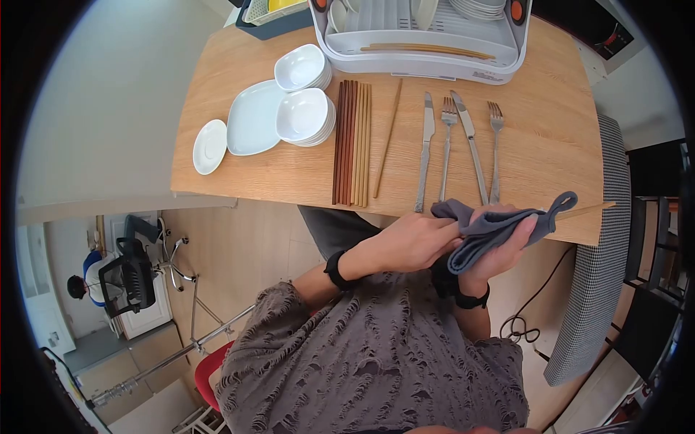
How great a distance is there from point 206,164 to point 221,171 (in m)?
0.056

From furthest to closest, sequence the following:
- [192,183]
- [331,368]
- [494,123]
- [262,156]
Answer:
[192,183] → [262,156] → [494,123] → [331,368]

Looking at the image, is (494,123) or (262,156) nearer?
(494,123)

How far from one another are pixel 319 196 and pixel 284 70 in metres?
0.266

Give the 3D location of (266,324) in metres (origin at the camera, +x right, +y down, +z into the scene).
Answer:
(-0.123, 0.141, 0.264)

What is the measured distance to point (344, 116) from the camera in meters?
0.391

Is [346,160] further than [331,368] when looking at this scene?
Yes

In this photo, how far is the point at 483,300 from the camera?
291 millimetres

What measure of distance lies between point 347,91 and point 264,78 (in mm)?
249

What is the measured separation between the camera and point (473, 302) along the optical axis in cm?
29.5

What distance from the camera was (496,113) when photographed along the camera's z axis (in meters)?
0.313

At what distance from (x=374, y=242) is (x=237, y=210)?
54.88 inches

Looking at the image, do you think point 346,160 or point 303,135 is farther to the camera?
point 346,160

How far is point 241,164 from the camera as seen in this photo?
1.497 feet

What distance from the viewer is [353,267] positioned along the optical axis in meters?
0.314

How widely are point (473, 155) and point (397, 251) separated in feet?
0.744

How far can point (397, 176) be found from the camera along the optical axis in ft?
1.240

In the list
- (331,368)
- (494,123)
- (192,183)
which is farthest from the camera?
(192,183)

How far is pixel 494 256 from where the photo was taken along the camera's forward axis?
22.1cm

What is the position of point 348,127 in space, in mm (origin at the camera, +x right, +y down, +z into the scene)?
(-13, -175, 391)

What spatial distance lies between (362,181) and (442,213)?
0.506 ft

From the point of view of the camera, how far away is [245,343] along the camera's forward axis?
21.6 cm

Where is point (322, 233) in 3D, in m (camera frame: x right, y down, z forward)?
(-0.099, 0.036, 0.666)
